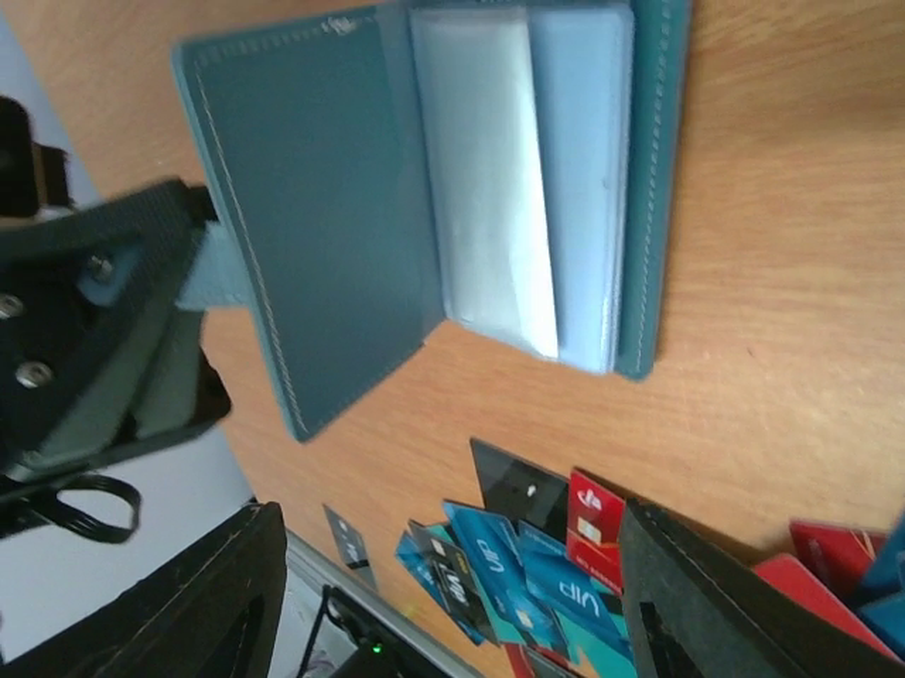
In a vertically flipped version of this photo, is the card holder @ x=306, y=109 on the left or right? Left
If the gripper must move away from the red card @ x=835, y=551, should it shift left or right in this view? Left
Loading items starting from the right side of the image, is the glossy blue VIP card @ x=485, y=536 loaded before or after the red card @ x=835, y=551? After
